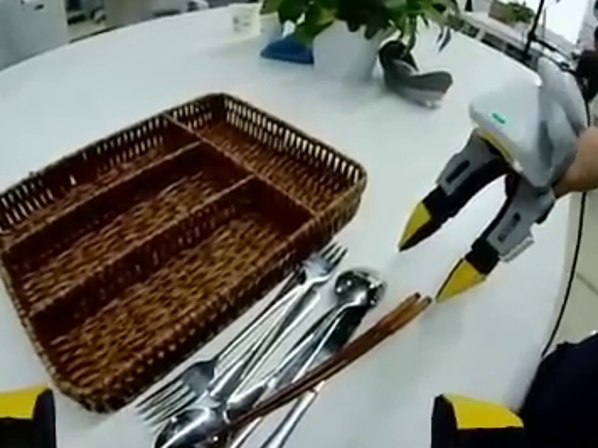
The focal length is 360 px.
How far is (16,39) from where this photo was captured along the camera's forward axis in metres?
0.626

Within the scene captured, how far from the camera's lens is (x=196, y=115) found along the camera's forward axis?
17.60 inches

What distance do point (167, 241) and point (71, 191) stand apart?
161 mm

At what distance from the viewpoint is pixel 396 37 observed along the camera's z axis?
680mm

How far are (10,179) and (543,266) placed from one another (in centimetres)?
72.0

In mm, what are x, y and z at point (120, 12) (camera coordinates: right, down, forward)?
(-1282, -1615, 2078)

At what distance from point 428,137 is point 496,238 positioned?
1.163 feet

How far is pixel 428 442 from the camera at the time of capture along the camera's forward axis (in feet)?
0.773

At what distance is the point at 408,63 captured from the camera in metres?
0.686

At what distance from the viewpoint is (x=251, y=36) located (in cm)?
80.6

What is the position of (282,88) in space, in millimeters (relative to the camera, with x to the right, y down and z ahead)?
(-25, -244, 608)

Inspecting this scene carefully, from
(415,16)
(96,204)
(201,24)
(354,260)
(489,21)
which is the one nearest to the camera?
(96,204)

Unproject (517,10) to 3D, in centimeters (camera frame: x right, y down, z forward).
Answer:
(229.4, -208.3, 259.0)

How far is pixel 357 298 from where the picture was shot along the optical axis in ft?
1.048

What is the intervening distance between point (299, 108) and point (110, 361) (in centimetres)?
46.5

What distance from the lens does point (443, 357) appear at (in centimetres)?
29.3

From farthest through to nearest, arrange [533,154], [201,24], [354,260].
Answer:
[201,24] > [354,260] > [533,154]

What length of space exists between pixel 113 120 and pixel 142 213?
22.8cm

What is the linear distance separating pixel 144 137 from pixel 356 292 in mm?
305

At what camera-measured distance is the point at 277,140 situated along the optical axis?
43.7 cm

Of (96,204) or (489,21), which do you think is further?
(489,21)

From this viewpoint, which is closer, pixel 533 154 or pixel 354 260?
pixel 533 154

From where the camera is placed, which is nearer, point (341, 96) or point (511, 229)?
point (511, 229)
